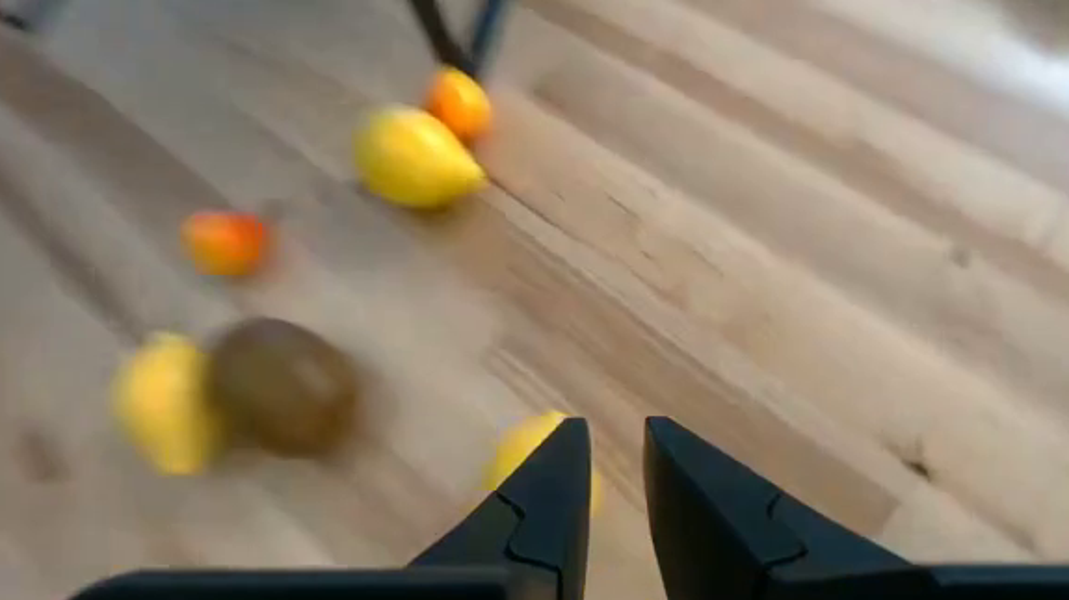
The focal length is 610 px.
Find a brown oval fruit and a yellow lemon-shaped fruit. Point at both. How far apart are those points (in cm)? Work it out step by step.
Brown oval fruit: at (281, 372), depth ~ 23.7 cm
Yellow lemon-shaped fruit: at (417, 166), depth ~ 26.5 cm
Gap across the image ~ 10.0 cm
Depth gap = 26.5 - 23.7 = 2.8 cm
Distance = sqrt(gap across the image**2 + depth gap**2) = sqrt(10.0**2 + 2.8**2) = 10.4 cm
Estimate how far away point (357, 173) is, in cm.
30.9
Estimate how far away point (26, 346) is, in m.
0.314
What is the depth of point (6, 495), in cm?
29.2
